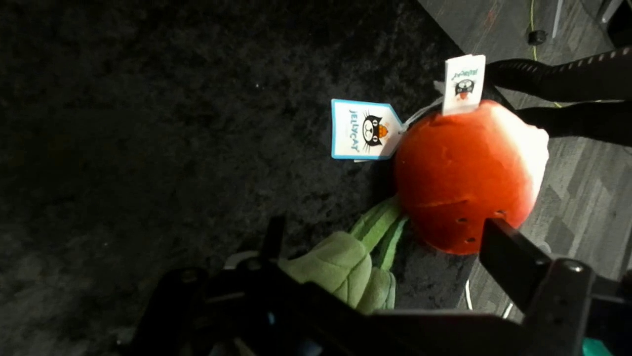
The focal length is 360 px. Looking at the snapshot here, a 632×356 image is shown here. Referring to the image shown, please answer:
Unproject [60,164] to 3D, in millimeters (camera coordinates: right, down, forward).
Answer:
(-102, -6, 144)

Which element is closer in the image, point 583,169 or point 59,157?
point 59,157

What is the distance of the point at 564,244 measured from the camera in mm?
2123

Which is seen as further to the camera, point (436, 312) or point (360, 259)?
point (360, 259)

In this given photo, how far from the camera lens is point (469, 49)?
1.686 meters

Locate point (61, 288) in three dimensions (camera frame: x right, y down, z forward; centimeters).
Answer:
(-10.4, 4.4, 14.7)

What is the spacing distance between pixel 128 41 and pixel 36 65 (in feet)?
0.112

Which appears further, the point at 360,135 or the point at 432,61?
the point at 432,61

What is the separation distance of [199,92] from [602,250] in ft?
9.588

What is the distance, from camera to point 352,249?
201 millimetres

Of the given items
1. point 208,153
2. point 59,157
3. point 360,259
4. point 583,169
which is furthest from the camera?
point 583,169

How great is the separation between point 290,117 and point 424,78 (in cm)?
10.0

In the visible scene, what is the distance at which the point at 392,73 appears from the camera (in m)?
0.222

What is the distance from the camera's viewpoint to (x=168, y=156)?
163 millimetres

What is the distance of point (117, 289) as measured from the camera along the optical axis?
0.157 meters

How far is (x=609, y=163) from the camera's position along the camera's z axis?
2.305m

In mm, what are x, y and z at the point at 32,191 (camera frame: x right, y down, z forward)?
(-110, 4, 140)

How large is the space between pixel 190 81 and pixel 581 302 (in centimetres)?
16.4

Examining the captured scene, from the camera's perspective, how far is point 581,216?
7.173ft

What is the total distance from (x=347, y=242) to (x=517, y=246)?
90 millimetres

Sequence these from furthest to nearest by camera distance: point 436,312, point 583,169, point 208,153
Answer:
point 583,169 > point 208,153 > point 436,312

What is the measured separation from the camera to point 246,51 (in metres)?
0.177

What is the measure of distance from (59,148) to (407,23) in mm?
195
